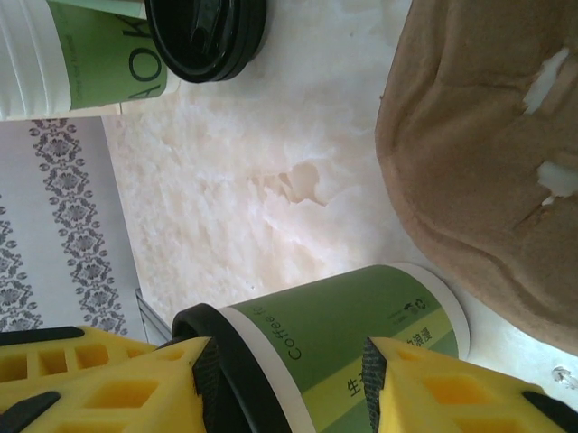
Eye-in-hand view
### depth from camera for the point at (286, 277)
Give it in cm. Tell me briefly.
The point at (286, 277) is at a depth of 27.1cm.

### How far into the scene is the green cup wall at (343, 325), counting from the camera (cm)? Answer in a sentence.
Looking through the camera, the green cup wall at (343, 325) is about 12.7cm away.

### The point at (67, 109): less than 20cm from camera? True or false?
false

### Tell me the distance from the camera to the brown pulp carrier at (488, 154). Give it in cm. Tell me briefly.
The depth of the brown pulp carrier at (488, 154) is 13.1cm.

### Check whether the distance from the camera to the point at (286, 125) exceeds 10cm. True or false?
true

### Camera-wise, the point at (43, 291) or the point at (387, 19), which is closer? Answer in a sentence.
In the comparison between the point at (43, 291) and the point at (387, 19), the closer to the camera is the point at (387, 19).

